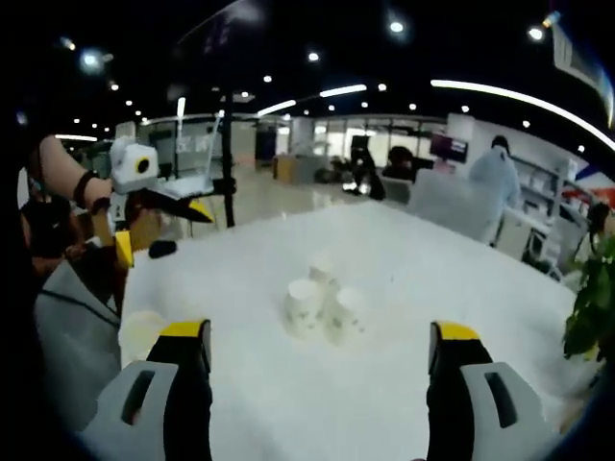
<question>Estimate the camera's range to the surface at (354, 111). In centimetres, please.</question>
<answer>492.5 centimetres</answer>
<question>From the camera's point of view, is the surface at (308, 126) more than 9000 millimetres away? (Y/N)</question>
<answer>N</answer>
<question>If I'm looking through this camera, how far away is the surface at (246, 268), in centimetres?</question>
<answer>46.9 centimetres</answer>
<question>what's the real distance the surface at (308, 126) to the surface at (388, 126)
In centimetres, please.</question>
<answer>221.9 centimetres</answer>
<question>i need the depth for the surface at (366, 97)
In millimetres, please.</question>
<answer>4661 millimetres</answer>
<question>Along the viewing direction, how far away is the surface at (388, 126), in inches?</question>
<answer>189.7 inches</answer>
